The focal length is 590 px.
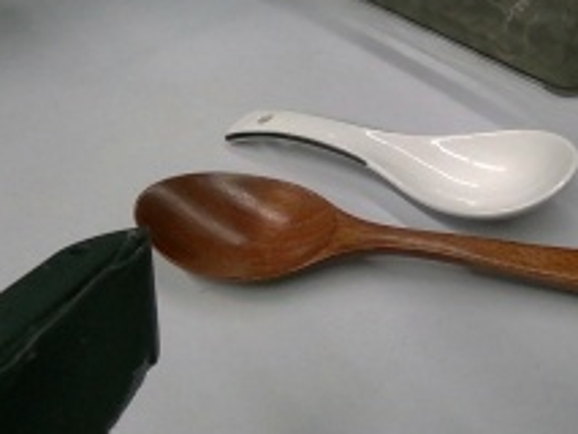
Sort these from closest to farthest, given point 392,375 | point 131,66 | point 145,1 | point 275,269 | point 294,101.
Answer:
1. point 392,375
2. point 275,269
3. point 294,101
4. point 131,66
5. point 145,1

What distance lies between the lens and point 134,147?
0.823 ft

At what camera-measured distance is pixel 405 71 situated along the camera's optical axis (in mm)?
251

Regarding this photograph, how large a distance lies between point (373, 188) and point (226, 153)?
64 millimetres

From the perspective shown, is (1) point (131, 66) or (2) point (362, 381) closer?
(2) point (362, 381)

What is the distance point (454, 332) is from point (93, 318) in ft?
0.368

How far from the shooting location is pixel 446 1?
0.809 ft

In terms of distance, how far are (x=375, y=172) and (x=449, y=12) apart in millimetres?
100

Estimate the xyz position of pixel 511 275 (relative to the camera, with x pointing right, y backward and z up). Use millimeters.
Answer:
(64, -162, -17)

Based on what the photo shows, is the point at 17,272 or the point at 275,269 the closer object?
the point at 275,269

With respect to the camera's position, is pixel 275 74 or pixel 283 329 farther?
pixel 275 74

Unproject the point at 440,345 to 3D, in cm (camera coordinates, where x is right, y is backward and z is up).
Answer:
(4.2, -15.8, -3.5)

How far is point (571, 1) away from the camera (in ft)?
0.632

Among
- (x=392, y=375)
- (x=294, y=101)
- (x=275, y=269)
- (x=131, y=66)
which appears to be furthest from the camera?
(x=131, y=66)

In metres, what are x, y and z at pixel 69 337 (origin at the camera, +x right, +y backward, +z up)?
(-0.024, -0.069, -0.013)

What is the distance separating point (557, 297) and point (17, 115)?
245 millimetres

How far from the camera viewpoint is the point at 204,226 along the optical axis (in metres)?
0.187

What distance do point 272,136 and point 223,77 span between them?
0.226 feet

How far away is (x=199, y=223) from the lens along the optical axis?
0.188 metres

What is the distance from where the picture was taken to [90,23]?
340 mm

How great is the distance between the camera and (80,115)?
0.276 metres

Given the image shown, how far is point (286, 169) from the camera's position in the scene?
22.1 centimetres

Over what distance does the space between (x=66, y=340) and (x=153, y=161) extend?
17.9cm
